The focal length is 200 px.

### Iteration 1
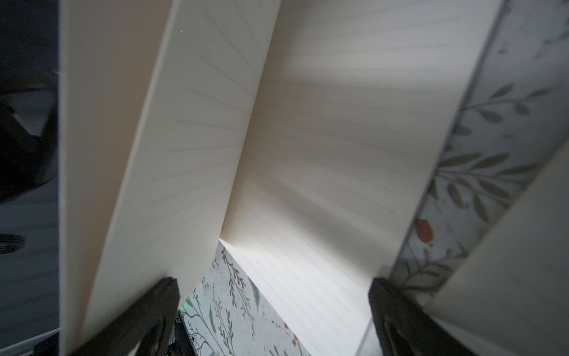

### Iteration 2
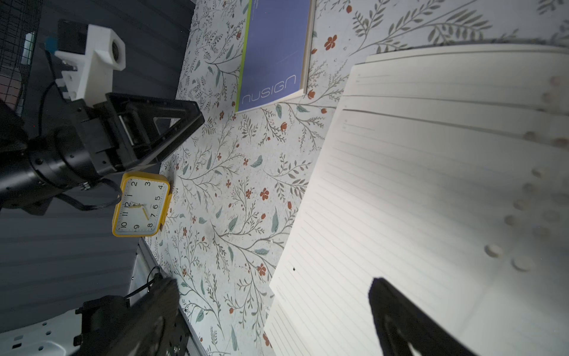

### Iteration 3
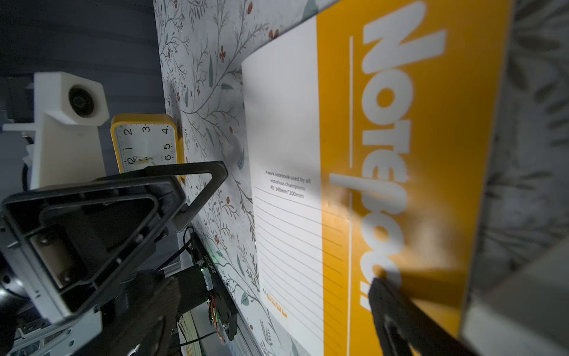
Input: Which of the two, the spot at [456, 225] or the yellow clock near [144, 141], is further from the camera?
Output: yellow clock near [144, 141]
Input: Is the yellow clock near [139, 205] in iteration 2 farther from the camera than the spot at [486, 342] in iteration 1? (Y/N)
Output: Y
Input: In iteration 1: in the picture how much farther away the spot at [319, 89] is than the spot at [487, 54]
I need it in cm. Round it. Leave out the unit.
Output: 5
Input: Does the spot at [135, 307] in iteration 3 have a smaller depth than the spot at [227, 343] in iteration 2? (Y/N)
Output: Y
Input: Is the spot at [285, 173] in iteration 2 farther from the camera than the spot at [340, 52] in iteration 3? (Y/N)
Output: Y
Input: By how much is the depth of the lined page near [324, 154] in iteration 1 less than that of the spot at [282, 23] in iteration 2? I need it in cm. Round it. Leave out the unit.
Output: 18
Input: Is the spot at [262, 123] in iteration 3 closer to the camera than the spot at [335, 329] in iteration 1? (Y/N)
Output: N
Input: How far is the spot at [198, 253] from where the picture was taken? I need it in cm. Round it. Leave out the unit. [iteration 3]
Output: 39
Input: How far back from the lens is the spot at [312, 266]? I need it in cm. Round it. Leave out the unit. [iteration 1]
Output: 13
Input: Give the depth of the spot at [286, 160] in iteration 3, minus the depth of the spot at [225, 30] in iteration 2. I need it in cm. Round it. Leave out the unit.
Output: -30
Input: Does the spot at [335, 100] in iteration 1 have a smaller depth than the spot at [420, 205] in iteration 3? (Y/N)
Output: N
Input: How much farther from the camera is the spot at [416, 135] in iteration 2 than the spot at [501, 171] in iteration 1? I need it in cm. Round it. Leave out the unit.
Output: 10
